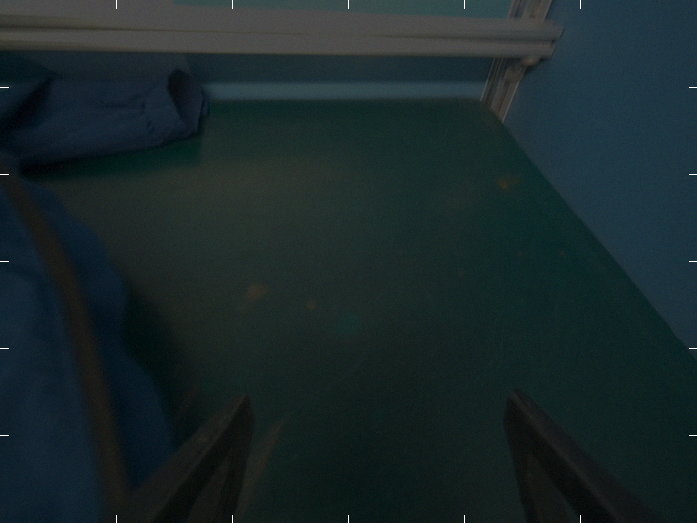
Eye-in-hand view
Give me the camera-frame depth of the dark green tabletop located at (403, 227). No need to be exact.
25cm
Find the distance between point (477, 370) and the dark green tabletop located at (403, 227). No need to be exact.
12cm
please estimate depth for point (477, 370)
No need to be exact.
18cm
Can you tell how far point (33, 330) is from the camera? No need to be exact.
14cm
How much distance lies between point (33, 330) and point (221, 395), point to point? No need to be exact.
9cm
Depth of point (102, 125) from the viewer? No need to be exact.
29cm
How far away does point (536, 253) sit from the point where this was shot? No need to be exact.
24cm
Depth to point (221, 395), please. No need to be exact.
18cm
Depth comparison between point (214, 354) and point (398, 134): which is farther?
point (398, 134)
